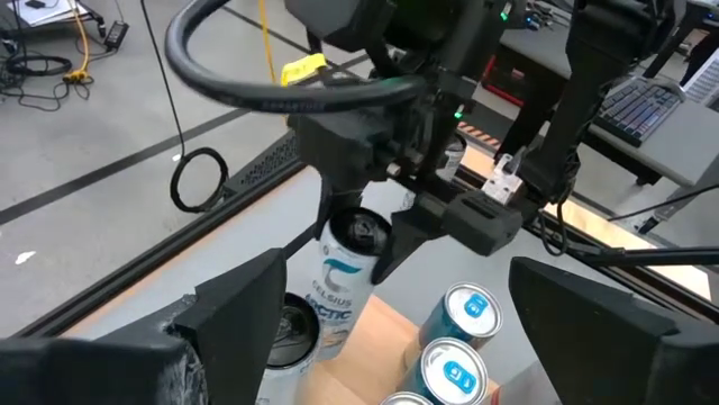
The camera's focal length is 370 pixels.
lens-to-blue can at x=465, y=316 distance	30.7 centimetres
end effector lateral offset to the blue can at x=465, y=316	right by 7.7 centimetres
gripper line to the blue can at x=465, y=316, vertical (wrist cam)	down by 13.7 centimetres
